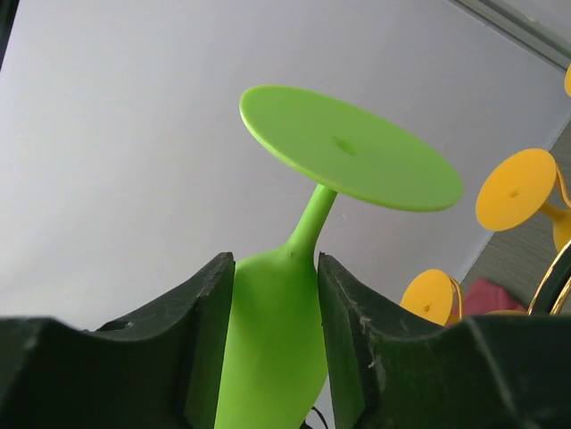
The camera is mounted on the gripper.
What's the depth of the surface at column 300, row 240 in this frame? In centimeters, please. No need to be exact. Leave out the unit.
14
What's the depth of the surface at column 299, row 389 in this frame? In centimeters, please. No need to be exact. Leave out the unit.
14
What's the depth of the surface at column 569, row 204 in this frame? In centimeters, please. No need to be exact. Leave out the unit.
24
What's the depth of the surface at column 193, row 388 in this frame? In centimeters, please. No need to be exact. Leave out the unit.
8
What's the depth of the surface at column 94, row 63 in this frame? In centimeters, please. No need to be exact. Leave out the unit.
61
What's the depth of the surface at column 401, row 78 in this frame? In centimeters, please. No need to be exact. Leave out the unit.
64
